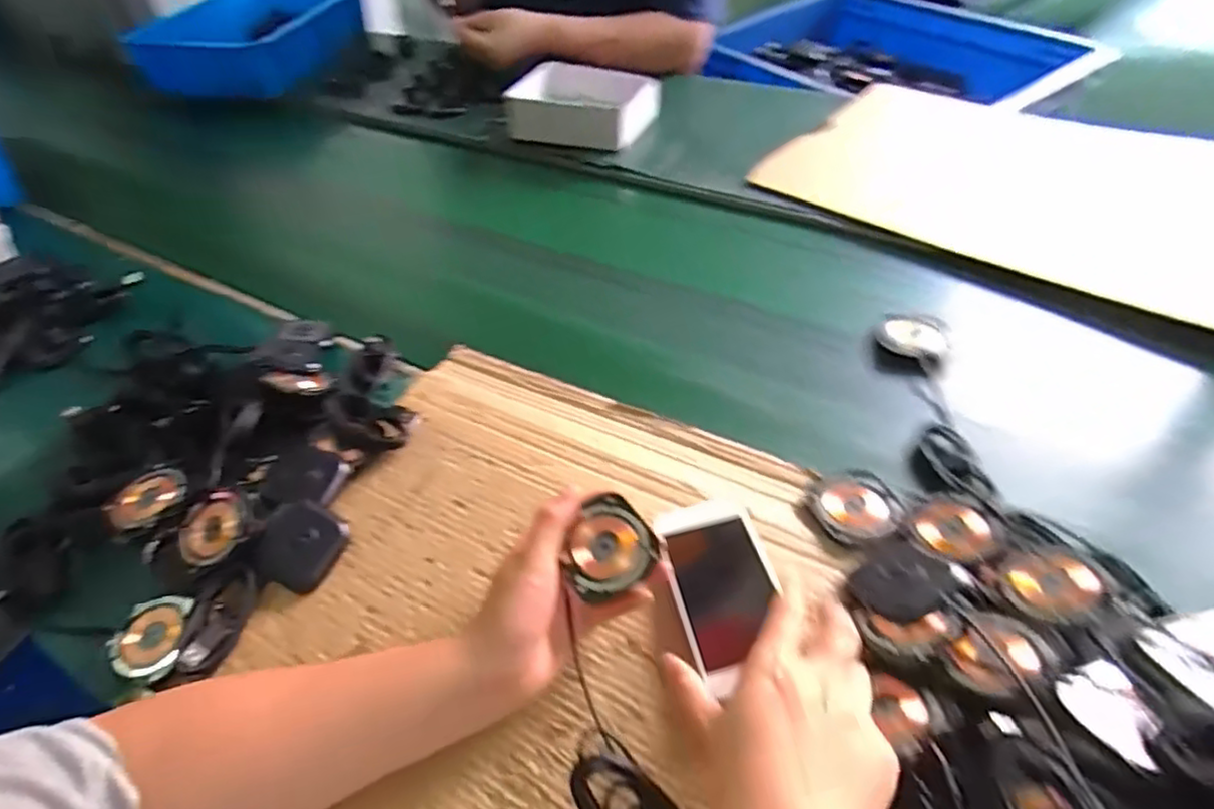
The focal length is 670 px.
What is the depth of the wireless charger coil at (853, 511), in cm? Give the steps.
Edges: (807, 511), (903, 511)
Actual size ≈ 7.0 cm
Size in pixels = 903 - 807 = 96 px
Depth = focal length × actual size / size in pixels = 670 × 7.0 / 96 = 48.9 cm
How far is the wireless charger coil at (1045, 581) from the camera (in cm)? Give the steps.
Edges: (998, 587), (1107, 587)
Actual size ≈ 6.7 cm
Size in pixels = 1107 - 998 = 109 px
Depth = focal length × actual size / size in pixels = 670 × 6.7 / 109 = 41.2 cm
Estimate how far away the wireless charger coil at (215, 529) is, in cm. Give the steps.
Edges: (212, 493), (212, 565)
Actual size ≈ 5.3 cm
Size in pixels = 565 - 493 = 72 px
Depth = focal length × actual size / size in pixels = 670 × 5.3 / 72 = 49.3 cm
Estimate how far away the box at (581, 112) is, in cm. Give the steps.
Edges: (503, 94), (657, 116)
Actual size ≈ 21.6 cm
Size in pixels = √((657 - 503)² + (116 - 94)²) = 156 px
Depth = focal length × actual size / size in pixels = 670 × 21.6 / 156 = 92.8 cm
